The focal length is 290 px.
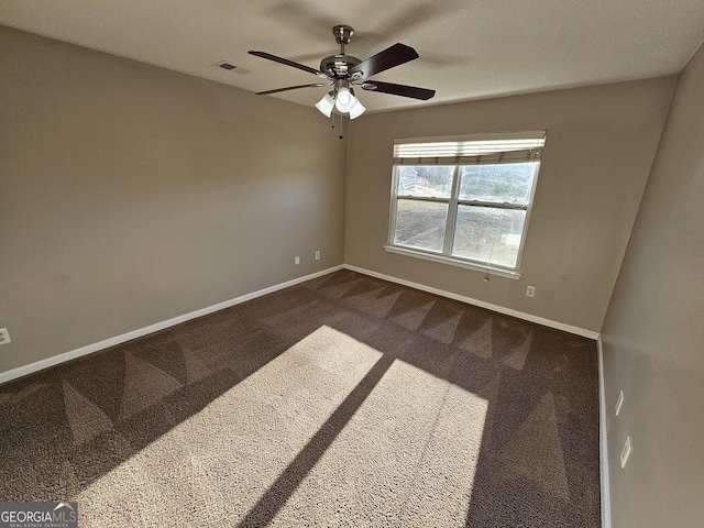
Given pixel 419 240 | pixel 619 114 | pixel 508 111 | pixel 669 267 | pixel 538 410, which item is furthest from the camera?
pixel 419 240

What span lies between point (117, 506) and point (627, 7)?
3.35 metres

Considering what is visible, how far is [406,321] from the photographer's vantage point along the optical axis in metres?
3.18

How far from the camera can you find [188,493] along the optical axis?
56.4 inches

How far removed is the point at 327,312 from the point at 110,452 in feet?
6.76

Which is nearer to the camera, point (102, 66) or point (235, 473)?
point (235, 473)

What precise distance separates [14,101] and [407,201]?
3.60 m

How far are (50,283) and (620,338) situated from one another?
163 inches

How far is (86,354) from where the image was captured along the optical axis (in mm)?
2438

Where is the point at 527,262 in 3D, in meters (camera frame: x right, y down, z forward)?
(1.89, -0.02, 3.15)

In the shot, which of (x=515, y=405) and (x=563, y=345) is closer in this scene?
(x=515, y=405)

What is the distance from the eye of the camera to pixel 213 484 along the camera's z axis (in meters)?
1.48

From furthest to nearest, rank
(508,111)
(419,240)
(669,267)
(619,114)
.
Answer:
(419,240) > (508,111) > (619,114) > (669,267)

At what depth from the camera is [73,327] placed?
2.37 meters

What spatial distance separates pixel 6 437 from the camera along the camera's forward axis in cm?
167

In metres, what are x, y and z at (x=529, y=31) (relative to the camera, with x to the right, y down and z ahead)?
(1.00, -1.31, 1.65)

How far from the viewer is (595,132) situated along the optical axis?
2566 millimetres

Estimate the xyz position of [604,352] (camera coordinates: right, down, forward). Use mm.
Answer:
(2139, 750, 2482)

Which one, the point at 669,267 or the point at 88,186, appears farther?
the point at 88,186

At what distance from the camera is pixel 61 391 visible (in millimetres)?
2029

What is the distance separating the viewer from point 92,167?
2236 millimetres

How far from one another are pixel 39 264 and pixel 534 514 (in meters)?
3.44

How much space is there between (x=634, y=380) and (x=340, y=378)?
174 cm
